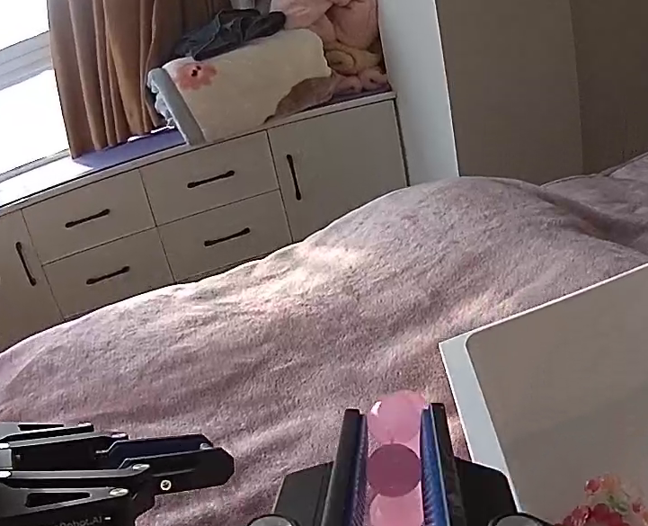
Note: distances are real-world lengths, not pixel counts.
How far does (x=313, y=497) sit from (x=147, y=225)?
1.452m

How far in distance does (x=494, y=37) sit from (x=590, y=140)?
1.621 ft

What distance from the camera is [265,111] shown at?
1.418 m

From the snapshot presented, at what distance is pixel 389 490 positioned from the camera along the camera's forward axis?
0.116m

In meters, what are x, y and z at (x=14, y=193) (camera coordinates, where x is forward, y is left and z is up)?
(1.433, 0.913, 0.205)

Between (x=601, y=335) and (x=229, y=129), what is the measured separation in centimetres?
125.0

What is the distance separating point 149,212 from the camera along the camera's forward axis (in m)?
1.440

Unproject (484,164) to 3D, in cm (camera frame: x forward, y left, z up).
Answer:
(128.7, -38.6, 24.0)

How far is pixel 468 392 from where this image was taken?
264mm

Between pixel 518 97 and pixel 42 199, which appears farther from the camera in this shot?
pixel 42 199

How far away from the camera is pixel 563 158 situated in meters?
1.337

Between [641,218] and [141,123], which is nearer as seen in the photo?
[641,218]

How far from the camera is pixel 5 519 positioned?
6.26 inches

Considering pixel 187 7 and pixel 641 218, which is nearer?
pixel 641 218

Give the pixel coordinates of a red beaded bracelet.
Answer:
[611,519]

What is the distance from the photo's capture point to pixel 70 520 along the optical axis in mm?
174

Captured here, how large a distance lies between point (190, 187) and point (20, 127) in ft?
3.030

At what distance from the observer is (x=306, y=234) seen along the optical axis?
157.4 cm
